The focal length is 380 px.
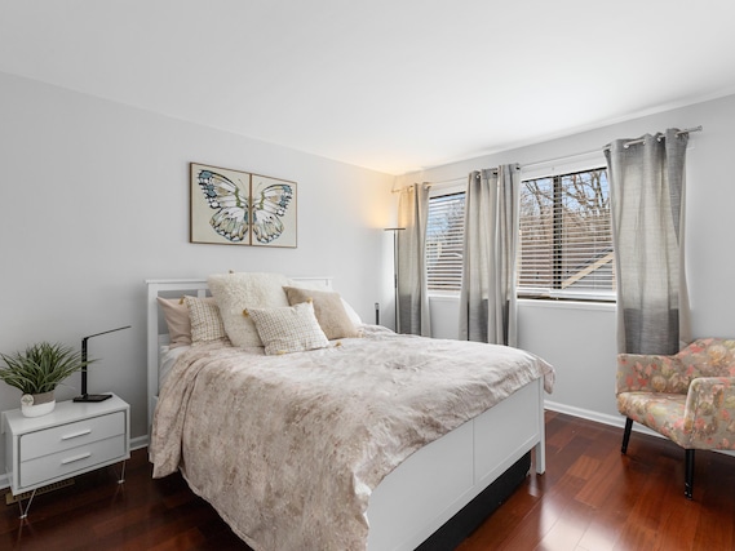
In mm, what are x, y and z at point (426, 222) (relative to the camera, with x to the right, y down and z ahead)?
(705, -620, 4436)

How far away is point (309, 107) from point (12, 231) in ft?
6.60

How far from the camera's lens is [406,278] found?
456 centimetres

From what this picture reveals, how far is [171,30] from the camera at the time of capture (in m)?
1.93

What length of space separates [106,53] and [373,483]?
8.37 feet

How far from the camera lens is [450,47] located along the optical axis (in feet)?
6.69

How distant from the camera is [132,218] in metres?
2.83

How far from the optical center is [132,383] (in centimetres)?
283

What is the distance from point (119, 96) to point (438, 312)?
11.3 ft

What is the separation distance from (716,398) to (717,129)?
74.2 inches

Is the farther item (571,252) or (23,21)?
(571,252)

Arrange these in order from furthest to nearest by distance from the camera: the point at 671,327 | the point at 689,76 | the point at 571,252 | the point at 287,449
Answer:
1. the point at 571,252
2. the point at 671,327
3. the point at 689,76
4. the point at 287,449

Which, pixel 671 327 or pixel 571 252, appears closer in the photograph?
pixel 671 327

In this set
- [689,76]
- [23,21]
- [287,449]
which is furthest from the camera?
[689,76]

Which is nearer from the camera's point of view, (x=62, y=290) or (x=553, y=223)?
(x=62, y=290)

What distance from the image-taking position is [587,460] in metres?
2.50

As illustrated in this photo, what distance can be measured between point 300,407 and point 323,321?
1.32 meters

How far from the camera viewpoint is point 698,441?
6.51 feet

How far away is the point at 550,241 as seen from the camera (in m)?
3.51

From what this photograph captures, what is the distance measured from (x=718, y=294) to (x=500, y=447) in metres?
2.00

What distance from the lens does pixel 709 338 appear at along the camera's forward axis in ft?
8.39

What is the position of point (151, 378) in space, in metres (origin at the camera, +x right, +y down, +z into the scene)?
(-1.50, 0.72, 2.75)

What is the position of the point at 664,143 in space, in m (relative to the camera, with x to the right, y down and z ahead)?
(2.22, -0.98, 2.74)
